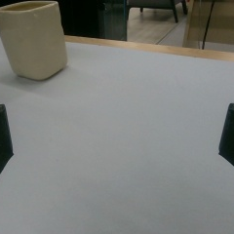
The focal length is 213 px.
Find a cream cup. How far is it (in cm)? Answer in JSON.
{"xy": [31, 39], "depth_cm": 30.6}
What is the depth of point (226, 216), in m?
0.154
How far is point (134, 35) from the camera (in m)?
2.661
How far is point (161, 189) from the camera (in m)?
0.177
